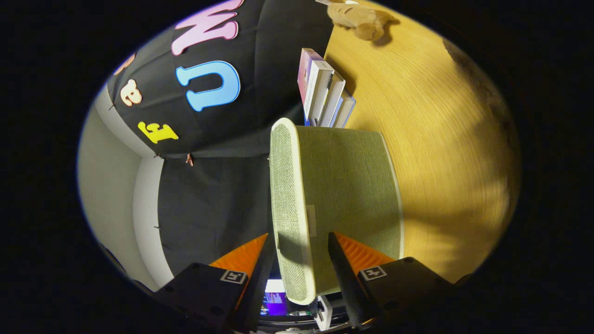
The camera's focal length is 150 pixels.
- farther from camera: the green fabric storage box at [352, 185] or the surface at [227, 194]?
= surface at [227, 194]
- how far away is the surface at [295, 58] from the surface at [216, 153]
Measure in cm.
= 98.1
